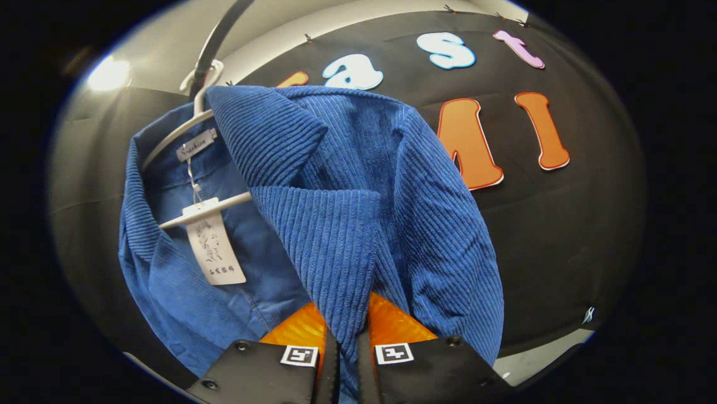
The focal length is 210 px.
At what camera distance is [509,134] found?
0.49 metres

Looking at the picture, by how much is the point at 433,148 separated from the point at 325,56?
911mm

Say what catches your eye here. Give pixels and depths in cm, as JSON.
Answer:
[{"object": "paper tag", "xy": [214, 250], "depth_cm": 17.1}]

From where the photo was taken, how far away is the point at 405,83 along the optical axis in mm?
588

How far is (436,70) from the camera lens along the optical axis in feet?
1.77

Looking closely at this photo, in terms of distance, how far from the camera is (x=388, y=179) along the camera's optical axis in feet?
0.49

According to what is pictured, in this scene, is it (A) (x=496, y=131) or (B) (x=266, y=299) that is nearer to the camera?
(B) (x=266, y=299)

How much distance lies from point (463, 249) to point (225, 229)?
216 millimetres

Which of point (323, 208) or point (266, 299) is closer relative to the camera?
point (323, 208)

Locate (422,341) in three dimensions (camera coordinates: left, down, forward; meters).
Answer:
(-0.029, 0.068, 0.065)

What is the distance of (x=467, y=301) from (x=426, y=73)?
0.76m

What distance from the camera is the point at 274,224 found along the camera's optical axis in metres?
0.10

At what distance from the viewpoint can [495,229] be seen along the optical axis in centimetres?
57.2

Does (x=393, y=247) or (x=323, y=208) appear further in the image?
(x=393, y=247)

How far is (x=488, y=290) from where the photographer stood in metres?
0.12

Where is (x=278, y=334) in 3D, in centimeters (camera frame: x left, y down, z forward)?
(3.8, 7.5, 7.4)

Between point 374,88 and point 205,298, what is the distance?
794 mm

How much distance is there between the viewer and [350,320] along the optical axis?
89 mm
